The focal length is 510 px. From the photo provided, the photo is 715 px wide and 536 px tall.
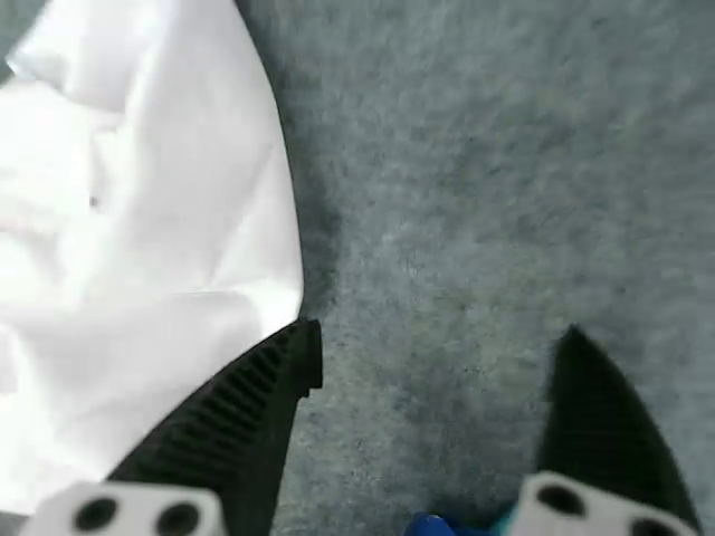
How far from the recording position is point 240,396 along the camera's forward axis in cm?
10.2

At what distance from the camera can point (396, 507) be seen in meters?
0.22

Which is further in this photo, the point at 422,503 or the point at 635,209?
the point at 422,503

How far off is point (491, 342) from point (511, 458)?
0.06 m

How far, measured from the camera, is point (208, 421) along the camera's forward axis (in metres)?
0.09

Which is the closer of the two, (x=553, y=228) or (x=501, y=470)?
(x=553, y=228)

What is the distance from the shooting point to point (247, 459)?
8.6 cm

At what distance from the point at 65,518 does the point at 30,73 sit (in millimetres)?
145

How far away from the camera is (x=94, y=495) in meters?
0.07

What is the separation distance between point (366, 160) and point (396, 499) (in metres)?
0.15

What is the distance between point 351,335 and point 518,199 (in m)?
0.08

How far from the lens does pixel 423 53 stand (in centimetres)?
16.5

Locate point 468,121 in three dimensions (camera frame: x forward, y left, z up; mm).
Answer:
(172, -40, 48)

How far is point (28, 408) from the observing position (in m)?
0.19

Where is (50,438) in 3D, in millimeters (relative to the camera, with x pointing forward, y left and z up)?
(199, 117, -69)

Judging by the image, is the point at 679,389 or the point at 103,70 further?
the point at 679,389

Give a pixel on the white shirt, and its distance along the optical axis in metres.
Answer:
[135, 223], 0.178 metres

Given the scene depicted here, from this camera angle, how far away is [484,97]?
17.0 cm
